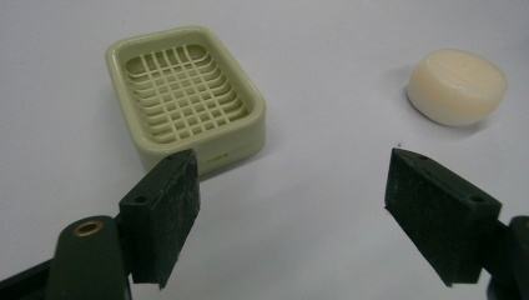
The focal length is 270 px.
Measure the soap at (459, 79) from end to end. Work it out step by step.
Physical size ≈ 6.6 cm
Edge pixels: (442, 124), (471, 52)
Apparent size = √((471 - 442)² + (124 - 52)²) = 78 px
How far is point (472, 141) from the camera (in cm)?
21.3
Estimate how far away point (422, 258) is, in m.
0.156
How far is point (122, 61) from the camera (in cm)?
20.6
